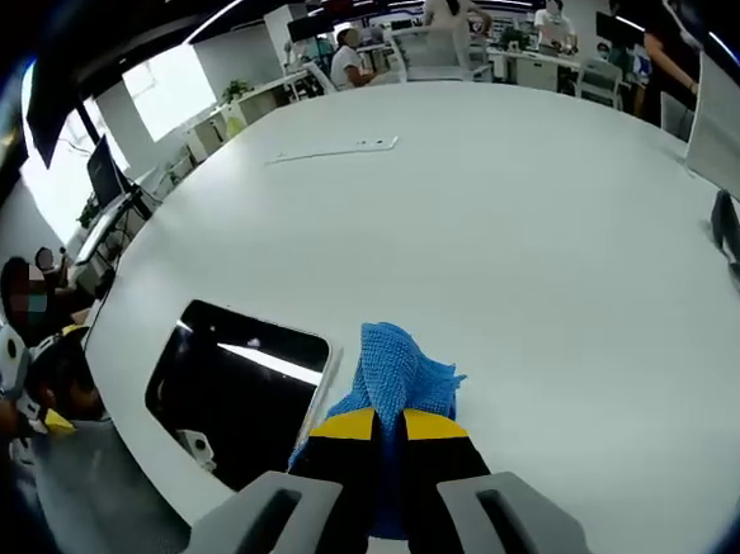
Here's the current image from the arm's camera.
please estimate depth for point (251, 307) About 26.1 cm.
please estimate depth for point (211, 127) About 357.1 cm.
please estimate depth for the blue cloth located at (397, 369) About 10.2 cm.
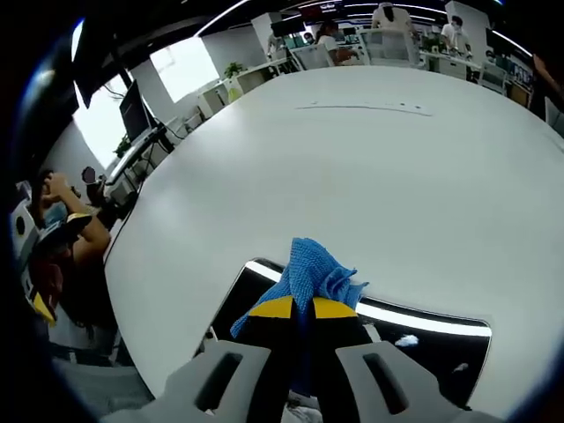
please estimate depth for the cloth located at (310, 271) About 10.5 cm.
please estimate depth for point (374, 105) About 31.3 cm.
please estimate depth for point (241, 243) About 18.8 cm.
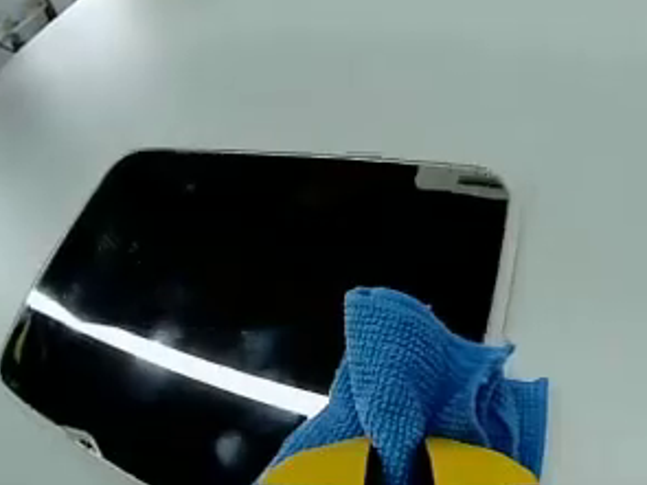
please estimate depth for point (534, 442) About 10.9 cm.
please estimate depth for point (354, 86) About 24.9 cm.
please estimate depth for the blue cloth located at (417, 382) About 10.2 cm.
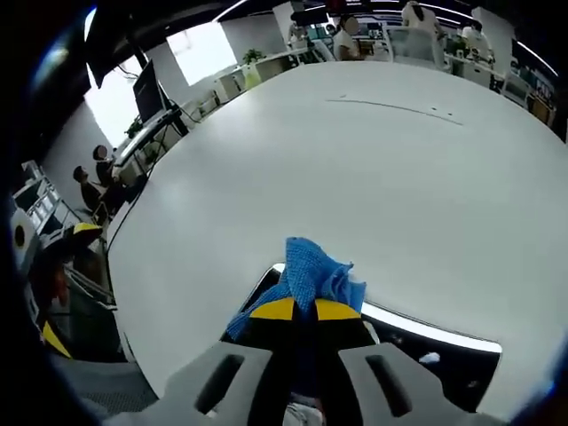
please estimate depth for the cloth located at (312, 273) About 10.5 cm.
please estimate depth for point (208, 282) About 16.6 cm.
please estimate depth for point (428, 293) About 10.6 cm.
